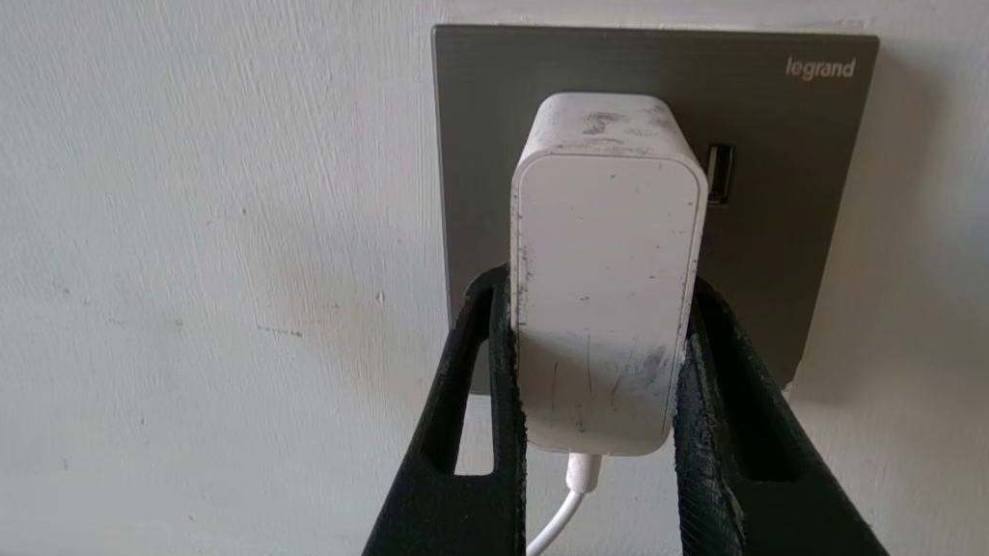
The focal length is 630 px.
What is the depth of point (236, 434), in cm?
20.5
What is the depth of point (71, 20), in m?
0.15
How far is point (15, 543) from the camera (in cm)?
24.3
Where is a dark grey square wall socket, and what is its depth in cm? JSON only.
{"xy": [786, 201], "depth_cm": 14.2}
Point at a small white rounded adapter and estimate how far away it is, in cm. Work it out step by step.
Location: (607, 267)
Edges: (510, 269), (694, 278)
Span in pixels = √((694 - 510)² + (278 - 269)²) = 184 px
Real span ≈ 3.1 cm
Distance = focal length × real span / span in pixels = 630 × 3.1 / 184 = 10.6 cm
